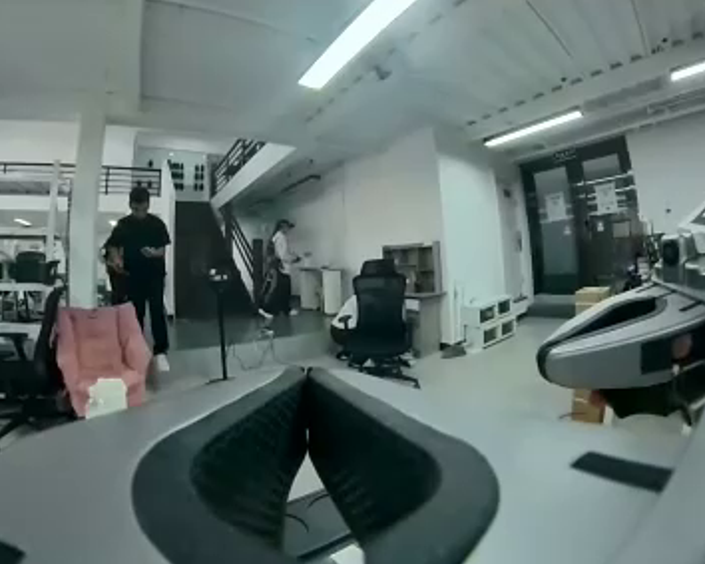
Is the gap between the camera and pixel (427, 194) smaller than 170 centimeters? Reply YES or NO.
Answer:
NO
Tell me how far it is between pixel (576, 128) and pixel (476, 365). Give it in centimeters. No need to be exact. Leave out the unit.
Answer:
365
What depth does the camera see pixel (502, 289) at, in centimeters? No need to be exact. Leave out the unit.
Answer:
443
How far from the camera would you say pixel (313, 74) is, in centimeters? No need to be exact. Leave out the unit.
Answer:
174
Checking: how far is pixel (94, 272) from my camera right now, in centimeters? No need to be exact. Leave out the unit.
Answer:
212
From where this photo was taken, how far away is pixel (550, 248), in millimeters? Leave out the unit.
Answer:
4879
